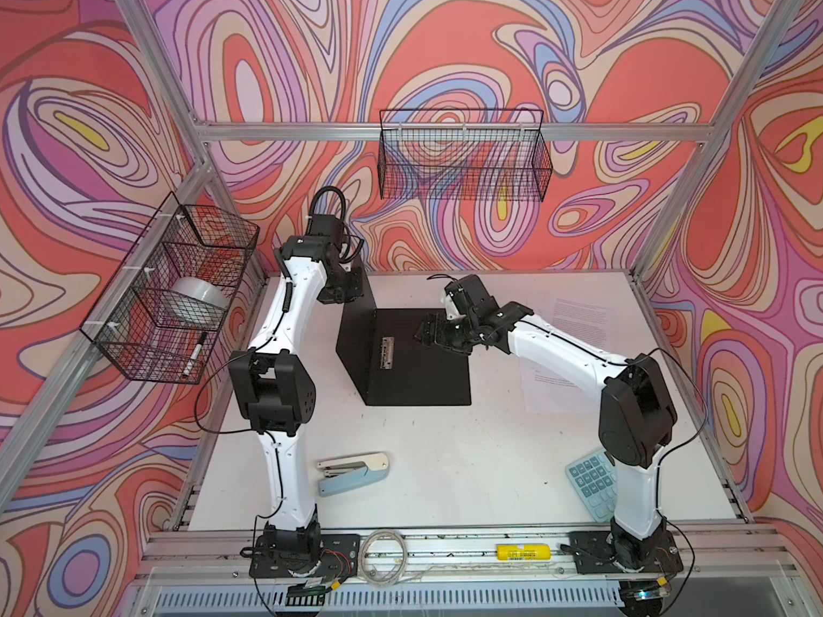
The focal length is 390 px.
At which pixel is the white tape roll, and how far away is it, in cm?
(203, 302), 71.3 cm
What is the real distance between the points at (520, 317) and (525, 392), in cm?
37.6
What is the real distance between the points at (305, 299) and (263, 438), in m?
0.213
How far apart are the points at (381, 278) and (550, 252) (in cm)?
54.2
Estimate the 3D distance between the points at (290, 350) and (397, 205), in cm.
66.5
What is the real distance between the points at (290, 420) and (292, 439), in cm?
3.7
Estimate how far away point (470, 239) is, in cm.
119.8
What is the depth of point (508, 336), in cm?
64.4
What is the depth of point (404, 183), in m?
1.059
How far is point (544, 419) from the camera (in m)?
0.925
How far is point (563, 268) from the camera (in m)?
1.280
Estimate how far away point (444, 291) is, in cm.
77.1
